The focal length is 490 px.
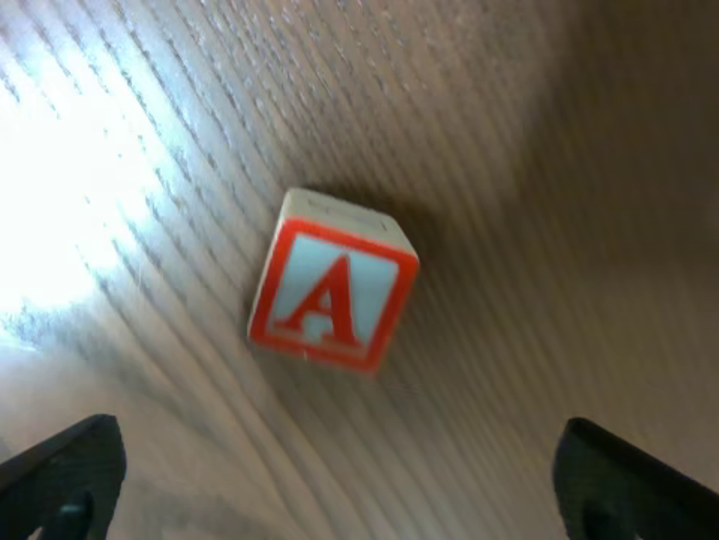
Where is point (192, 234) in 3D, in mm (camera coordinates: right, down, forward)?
(-44, -9, 126)

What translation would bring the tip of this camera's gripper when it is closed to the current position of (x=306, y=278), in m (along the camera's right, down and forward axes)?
(-0.005, -0.032, 0.006)

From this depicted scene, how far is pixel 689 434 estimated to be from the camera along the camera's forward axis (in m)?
0.166

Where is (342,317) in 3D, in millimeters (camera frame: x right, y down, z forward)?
(-4, 10, 106)

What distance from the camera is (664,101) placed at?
126 millimetres

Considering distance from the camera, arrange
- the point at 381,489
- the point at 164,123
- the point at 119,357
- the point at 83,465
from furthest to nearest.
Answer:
the point at 381,489 > the point at 119,357 > the point at 164,123 > the point at 83,465

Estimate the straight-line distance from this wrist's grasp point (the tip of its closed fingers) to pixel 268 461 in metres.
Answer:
0.069

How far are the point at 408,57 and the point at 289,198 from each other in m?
0.044

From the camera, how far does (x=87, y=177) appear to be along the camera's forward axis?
118 millimetres

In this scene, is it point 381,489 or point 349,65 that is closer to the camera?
point 349,65

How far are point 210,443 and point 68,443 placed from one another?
0.257 feet

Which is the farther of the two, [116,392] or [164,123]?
[116,392]

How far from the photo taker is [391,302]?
0.106m

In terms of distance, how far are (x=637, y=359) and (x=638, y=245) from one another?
0.038m

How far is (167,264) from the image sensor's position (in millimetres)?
128

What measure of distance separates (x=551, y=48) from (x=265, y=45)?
68 mm

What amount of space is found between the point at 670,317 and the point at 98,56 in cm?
17.1

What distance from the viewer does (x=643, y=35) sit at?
12.0cm

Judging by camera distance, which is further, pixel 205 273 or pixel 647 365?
pixel 647 365

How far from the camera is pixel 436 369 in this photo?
0.485ft

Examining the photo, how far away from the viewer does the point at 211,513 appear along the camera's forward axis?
16.0 cm

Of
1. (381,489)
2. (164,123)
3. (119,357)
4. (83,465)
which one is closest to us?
(83,465)

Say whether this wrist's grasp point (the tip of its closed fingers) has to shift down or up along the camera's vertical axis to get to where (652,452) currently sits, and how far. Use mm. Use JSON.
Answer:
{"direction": "down", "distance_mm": 28}

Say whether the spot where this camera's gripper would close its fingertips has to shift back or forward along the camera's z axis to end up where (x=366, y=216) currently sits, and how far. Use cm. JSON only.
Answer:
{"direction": "forward", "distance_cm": 2.4}

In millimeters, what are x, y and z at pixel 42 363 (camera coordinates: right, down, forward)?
(-91, 27, 134)

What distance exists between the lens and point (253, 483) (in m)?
0.157

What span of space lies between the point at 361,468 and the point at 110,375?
0.084 meters
